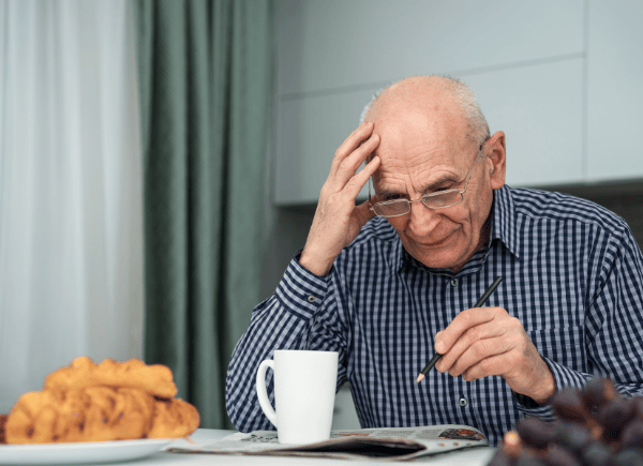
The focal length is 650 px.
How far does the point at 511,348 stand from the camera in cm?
87

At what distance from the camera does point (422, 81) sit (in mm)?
1202

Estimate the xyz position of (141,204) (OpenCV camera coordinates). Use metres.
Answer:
(-0.54, -0.09, 1.95)

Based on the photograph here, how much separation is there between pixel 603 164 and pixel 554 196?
0.91 m

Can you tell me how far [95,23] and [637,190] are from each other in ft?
6.19

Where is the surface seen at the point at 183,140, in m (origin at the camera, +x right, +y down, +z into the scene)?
(-0.44, -0.29, 2.04)

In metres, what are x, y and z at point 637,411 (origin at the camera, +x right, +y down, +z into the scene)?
(0.20, 0.12, 0.42)

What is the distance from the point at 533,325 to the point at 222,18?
5.62 ft

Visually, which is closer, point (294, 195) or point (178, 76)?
point (178, 76)

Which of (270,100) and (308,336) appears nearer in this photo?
(308,336)

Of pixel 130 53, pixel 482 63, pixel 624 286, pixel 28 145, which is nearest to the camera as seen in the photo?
pixel 624 286

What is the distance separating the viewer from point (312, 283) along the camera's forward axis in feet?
3.74

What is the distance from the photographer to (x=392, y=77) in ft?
8.27

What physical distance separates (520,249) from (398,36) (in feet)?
4.87

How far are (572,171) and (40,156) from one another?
1676mm

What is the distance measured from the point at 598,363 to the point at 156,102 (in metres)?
1.49

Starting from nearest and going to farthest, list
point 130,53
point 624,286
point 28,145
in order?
point 624,286 < point 28,145 < point 130,53

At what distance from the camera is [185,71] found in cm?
218

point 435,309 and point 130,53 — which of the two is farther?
point 130,53

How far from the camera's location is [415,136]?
1131 mm

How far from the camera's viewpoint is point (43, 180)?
165cm

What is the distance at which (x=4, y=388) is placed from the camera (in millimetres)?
1531

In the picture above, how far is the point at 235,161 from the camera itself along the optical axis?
238cm
